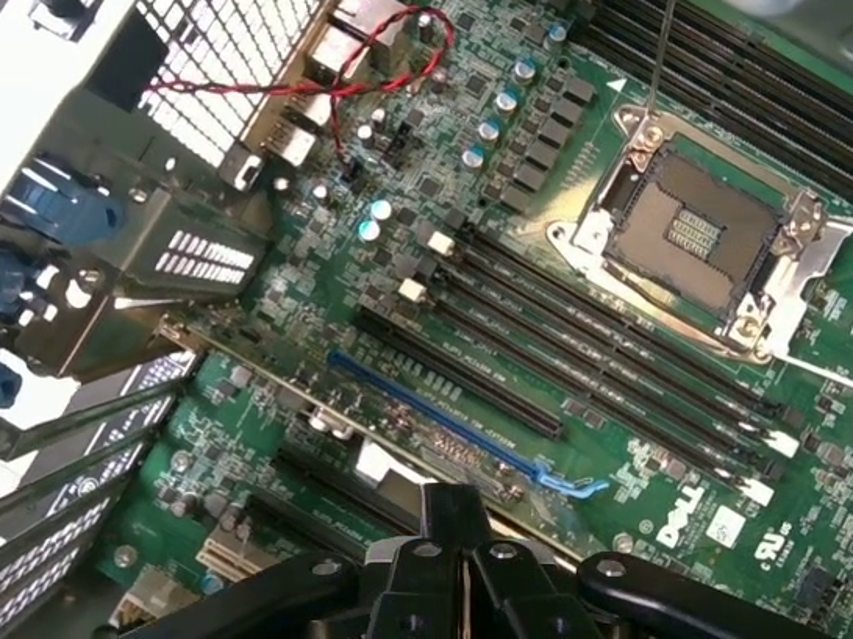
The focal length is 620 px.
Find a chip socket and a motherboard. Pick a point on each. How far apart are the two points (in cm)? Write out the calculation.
Chip socket: at (692, 233), depth ~ 24.5 cm
Motherboard: at (613, 314), depth ~ 23.9 cm
Gap across the image ~ 4.7 cm
Depth gap = 24.5 - 23.9 = 0.6 cm
Straight-line distance = sqrt(gap across the image**2 + depth gap**2) = sqrt(4.7**2 + 0.6**2) = 4.7 cm
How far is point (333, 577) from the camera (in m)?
0.099
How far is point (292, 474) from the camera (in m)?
0.230
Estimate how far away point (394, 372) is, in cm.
24.2
